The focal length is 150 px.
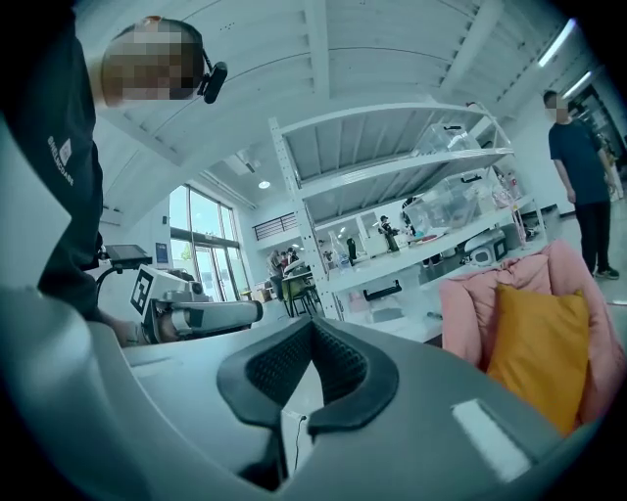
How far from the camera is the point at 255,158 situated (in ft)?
13.90

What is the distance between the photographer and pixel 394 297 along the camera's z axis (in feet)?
2.32

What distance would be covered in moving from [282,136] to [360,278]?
0.83 meters

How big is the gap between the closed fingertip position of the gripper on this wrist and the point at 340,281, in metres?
0.50

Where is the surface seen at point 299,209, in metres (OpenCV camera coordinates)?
(-0.062, -0.155, 0.634)

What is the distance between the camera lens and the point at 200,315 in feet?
0.42

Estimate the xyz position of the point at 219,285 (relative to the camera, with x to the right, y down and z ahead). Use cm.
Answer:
(-307.5, 131.1, 432.6)

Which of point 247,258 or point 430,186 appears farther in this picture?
point 247,258

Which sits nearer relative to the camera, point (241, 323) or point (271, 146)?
point (241, 323)

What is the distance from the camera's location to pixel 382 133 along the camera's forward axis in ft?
2.96

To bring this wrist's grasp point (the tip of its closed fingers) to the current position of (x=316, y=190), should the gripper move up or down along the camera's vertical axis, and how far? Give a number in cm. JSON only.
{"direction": "up", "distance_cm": 29.8}

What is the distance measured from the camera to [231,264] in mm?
5180

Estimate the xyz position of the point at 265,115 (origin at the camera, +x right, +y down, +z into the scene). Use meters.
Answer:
(-0.533, -1.423, 1.280)

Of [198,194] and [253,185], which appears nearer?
[198,194]

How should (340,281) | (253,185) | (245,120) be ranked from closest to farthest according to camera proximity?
(340,281)
(245,120)
(253,185)

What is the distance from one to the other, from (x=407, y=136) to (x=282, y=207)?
5601 mm

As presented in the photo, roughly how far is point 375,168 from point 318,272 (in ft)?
1.77

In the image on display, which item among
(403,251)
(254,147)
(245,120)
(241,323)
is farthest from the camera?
(254,147)

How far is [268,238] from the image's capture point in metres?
6.01

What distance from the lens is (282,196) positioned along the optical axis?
20.449ft

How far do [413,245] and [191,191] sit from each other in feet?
19.65

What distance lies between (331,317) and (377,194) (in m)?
0.91

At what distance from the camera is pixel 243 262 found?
5.71 m

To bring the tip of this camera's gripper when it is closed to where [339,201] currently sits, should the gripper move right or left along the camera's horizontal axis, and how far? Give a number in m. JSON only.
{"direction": "right", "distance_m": 0.174}

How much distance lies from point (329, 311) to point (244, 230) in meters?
6.17

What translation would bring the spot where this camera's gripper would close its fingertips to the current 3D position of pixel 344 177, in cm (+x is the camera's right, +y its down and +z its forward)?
(14.6, -36.0, 52.4)

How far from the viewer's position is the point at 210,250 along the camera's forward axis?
4409 mm
